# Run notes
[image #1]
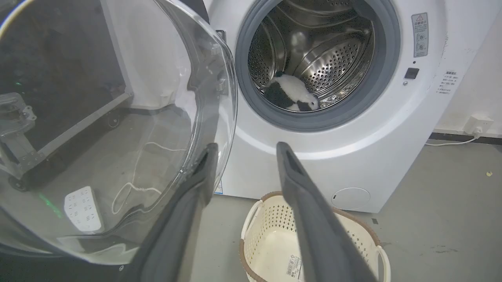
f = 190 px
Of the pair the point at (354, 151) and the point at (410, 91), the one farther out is the point at (354, 151).
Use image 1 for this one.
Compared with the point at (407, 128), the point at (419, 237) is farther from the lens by 0.145 m.
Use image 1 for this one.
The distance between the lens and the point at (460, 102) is 0.889 m.
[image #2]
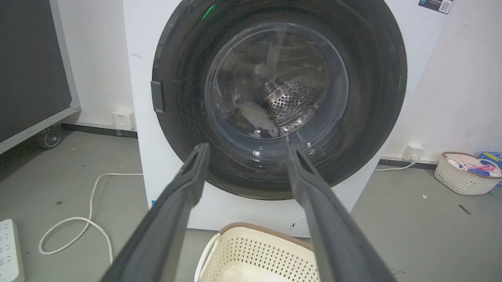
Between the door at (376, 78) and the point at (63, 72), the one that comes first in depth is the door at (376, 78).
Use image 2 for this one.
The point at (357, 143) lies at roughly 0.417 m from the camera.
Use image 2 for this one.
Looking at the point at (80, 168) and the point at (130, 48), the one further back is the point at (80, 168).
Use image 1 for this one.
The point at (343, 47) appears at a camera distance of 0.669 m.
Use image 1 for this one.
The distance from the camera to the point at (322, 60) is 0.721 m.
